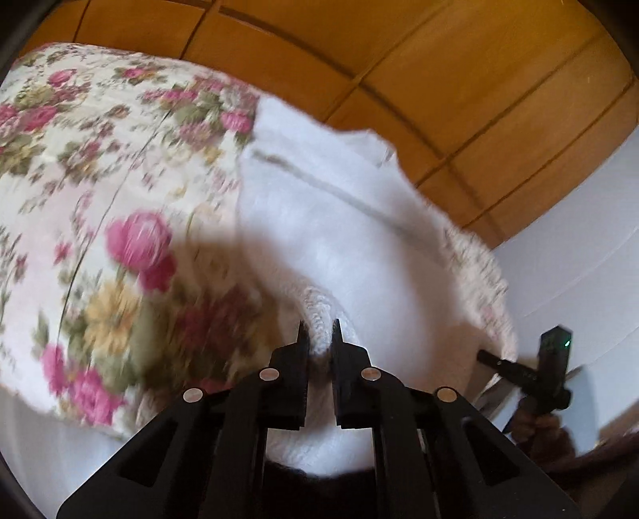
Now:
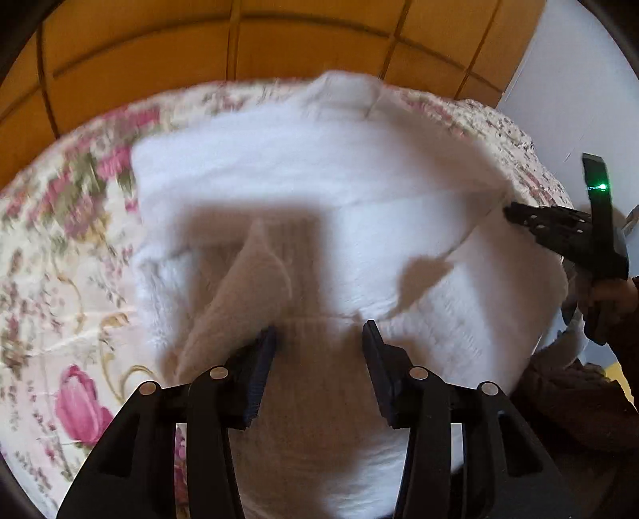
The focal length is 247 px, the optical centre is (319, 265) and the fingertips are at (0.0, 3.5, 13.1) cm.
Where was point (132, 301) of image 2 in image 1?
[229, 209]
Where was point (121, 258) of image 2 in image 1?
[226, 184]
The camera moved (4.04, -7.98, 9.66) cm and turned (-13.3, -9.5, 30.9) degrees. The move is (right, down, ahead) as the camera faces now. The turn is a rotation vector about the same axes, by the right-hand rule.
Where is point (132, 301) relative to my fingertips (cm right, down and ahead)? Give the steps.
In image 1: (229, 209)
Lens distortion: too large to triangulate
Estimated depth ≈ 12.1 cm
Right of the camera ≈ -11.7 cm
Down from the camera ≈ 2.3 cm
Offset = (right, down, depth) - fingertips = (-11.7, 2.3, 12.1) - (0.0, 3.5, 13.1) = (-11.7, -1.2, -1.0) cm
Between the fingers? no
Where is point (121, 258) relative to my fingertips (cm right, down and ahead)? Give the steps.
In image 1: (226, 184)
Lens distortion: too large to triangulate
Estimated depth ≈ 13.6 cm
Right of the camera ≈ -14.4 cm
Down from the camera ≈ -0.5 cm
Offset = (right, down, depth) - fingertips = (-14.4, -0.5, 13.6) - (0.0, 3.5, 13.1) = (-14.4, -4.0, 0.5) cm
Between the fingers? no
